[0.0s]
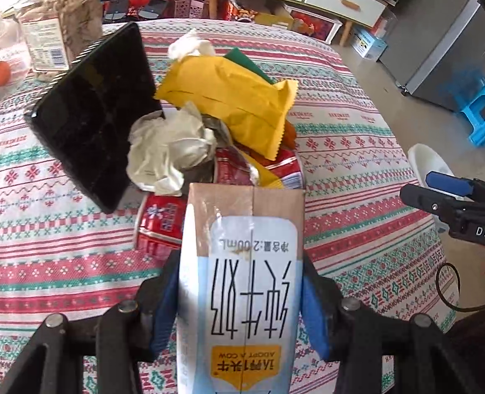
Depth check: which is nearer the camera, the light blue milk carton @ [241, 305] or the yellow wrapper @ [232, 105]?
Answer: light blue milk carton
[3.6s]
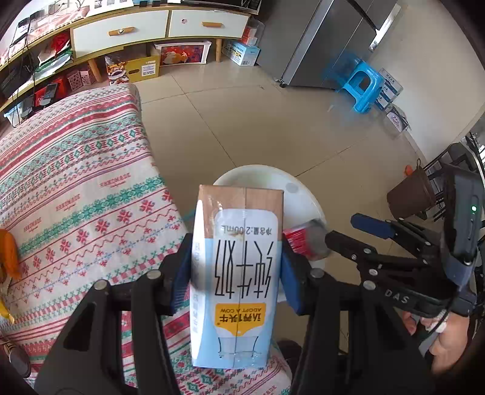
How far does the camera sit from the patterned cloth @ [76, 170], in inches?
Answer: 6.8
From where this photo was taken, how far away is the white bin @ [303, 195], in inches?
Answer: 11.0
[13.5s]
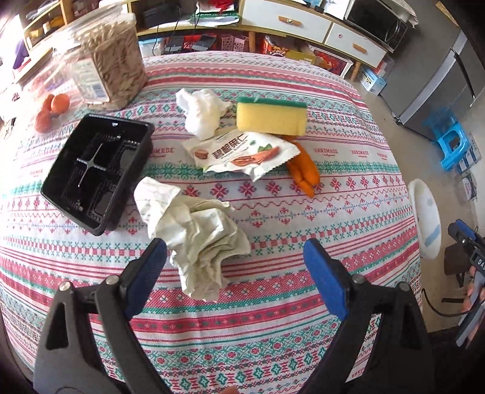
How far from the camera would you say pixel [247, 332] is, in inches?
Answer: 5.2
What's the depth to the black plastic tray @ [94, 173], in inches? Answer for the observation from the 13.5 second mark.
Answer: 6.0
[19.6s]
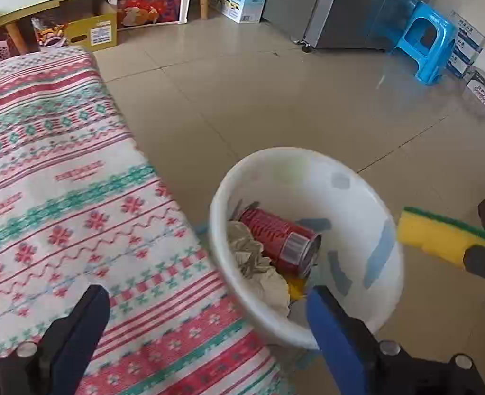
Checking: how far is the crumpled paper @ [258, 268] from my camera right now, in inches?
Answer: 10.6
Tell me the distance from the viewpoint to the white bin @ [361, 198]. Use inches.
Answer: 11.5
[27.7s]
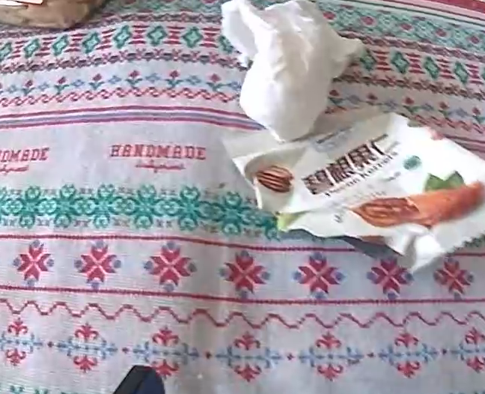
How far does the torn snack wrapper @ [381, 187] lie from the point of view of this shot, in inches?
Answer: 6.5
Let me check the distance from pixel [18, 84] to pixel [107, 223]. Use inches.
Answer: 3.9
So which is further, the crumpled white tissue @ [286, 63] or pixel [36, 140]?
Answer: pixel [36, 140]
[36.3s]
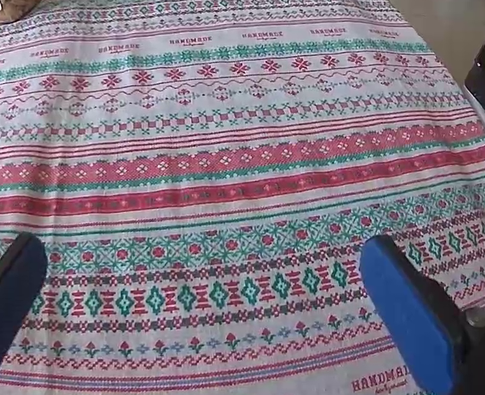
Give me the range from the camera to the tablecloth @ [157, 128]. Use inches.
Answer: 10.9
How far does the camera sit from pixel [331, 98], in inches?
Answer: 11.9
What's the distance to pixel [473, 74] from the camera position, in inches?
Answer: 11.9
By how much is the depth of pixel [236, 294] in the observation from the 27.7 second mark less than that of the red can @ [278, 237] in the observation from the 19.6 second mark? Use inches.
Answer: 4.8
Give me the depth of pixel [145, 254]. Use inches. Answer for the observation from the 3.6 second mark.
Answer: 6.5
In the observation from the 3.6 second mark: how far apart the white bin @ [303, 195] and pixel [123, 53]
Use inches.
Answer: 42.6
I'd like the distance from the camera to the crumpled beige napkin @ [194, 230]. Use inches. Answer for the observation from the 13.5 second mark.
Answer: 4.7
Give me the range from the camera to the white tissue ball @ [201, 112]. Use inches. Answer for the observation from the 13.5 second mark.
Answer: 6.7
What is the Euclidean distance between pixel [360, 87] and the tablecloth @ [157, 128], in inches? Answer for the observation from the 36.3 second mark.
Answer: 7.0
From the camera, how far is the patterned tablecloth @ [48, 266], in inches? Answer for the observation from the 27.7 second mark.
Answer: 6.6
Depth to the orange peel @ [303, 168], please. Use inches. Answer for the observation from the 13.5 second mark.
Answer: 7.3
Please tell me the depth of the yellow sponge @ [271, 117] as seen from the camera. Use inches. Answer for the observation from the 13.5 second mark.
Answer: 5.7
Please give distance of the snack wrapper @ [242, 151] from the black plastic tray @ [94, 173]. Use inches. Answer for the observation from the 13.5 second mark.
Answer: 6.1
